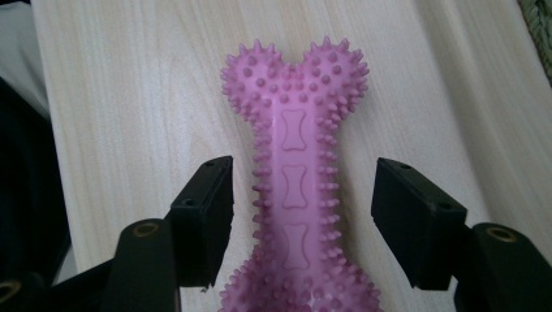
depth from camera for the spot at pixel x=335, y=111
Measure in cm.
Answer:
I'd estimate 11.1 cm.
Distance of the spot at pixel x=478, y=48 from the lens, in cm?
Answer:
Close to 13.1 cm.
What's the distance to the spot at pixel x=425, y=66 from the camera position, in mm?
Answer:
I'd say 132 mm.
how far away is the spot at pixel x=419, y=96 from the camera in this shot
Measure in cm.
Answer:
About 13.0 cm.
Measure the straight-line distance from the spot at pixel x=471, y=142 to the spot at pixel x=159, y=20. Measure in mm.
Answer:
About 163 mm, straight-line.
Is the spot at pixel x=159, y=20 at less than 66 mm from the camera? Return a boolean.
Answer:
false
